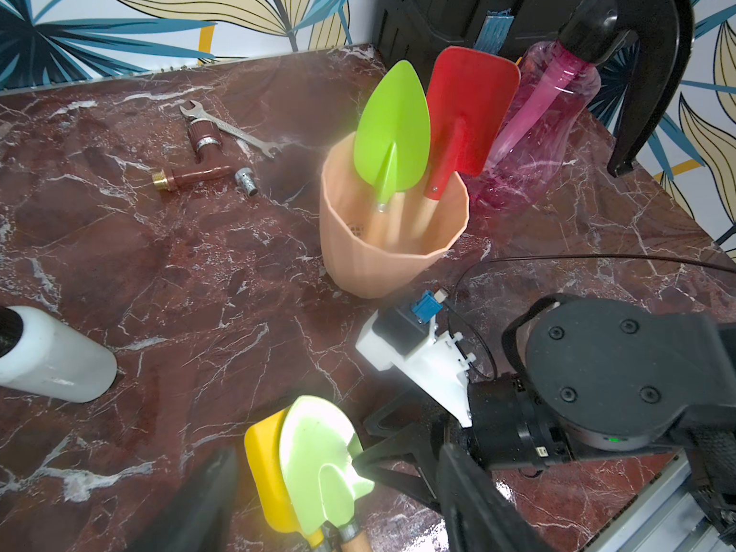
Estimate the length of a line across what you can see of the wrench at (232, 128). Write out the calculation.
Actual size ≈ 13.4 cm
Edge pixels: (189, 108), (279, 151)
Size in the image = sqrt((279 - 189)^2 + (151 - 108)^2) = 100 px
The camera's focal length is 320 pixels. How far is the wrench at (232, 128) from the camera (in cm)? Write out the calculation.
Distance from the camera = focal length * actual size / size in the image = 320 * 13.4 / 100 = 42.9 cm
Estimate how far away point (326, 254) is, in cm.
33.5
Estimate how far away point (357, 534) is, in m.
0.264
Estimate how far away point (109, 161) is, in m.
0.392
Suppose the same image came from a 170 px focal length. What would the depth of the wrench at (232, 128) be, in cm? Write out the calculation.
Distance from the camera = focal length * actual size / size in the image = 170 * 13.4 / 100 = 22.8 cm
